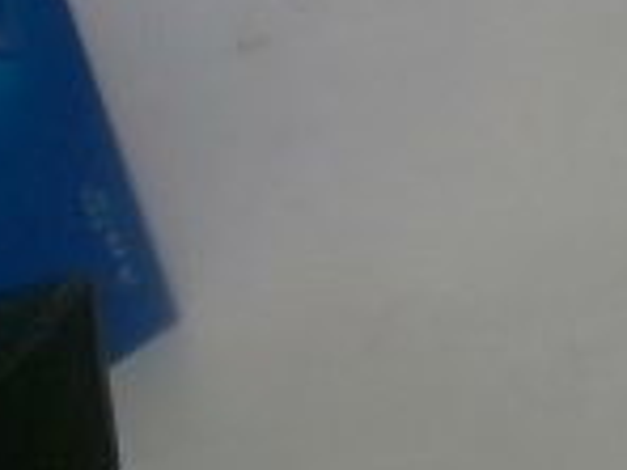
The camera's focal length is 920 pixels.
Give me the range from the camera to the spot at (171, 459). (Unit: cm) 33.7 cm
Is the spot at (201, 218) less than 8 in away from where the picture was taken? no
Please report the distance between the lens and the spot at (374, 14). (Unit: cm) 29.8 cm
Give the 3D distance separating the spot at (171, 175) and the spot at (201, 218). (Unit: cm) 1.7 cm
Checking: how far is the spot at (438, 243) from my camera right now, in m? 0.306 m
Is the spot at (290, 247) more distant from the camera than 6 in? yes
